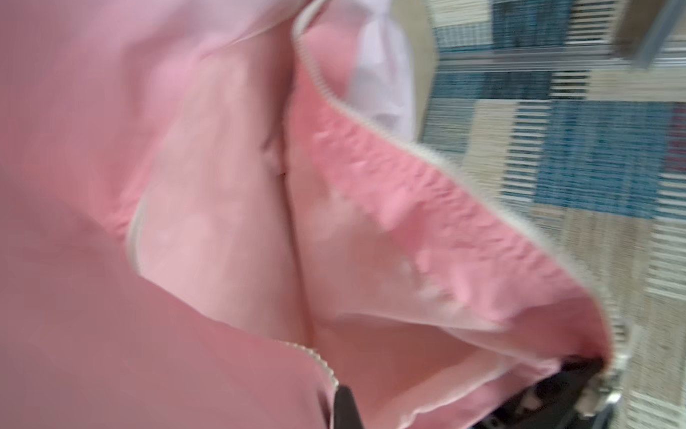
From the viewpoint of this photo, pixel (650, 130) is 26.2in away.
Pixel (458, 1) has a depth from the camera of 27.3in.
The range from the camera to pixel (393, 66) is 16.9in.
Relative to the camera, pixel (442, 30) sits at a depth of 30.6in.
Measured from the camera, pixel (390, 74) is 16.6in away.
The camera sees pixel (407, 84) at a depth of 18.4in.
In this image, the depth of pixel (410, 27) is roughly 23.8in.
